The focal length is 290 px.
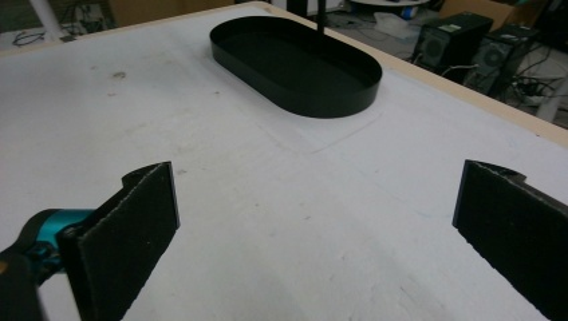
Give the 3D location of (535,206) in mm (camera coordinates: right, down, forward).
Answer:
(59, 11, 67)

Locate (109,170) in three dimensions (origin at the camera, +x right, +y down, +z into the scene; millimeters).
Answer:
(-168, 10, 278)

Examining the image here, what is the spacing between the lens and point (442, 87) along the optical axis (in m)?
0.440

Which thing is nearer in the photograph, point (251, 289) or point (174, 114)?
point (251, 289)

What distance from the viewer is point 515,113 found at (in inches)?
15.56

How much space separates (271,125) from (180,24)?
14.85 inches

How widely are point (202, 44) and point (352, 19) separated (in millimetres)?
2433

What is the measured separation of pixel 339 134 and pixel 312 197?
9.7 centimetres

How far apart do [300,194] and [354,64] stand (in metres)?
0.255

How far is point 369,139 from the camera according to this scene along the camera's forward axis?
12.46 inches

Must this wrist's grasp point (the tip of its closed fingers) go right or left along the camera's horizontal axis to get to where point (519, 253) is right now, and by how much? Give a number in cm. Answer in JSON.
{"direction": "right", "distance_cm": 5.0}

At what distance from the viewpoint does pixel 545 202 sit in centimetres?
6.5

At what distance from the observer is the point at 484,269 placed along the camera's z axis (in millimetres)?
211

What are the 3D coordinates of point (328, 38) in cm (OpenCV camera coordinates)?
(6.9, -18.8, 44.7)

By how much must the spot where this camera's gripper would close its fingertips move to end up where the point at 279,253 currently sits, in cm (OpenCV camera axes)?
(-1.2, 6.4, 10.6)

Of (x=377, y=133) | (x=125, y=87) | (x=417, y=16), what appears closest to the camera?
(x=377, y=133)

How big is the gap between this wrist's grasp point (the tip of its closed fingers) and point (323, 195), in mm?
151

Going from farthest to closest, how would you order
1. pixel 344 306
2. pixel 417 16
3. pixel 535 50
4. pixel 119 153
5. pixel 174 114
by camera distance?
pixel 417 16
pixel 535 50
pixel 174 114
pixel 119 153
pixel 344 306

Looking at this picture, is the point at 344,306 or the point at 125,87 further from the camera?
the point at 125,87

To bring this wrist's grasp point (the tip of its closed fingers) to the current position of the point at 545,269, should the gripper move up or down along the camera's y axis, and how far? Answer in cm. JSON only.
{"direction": "down", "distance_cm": 1.8}

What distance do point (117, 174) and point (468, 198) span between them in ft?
0.931

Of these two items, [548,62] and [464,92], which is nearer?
[464,92]

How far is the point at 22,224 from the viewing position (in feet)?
0.766

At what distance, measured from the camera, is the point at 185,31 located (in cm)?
54.6

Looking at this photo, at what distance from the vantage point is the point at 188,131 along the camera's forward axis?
0.323m

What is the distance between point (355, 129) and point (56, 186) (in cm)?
30.2

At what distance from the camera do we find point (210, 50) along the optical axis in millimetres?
484
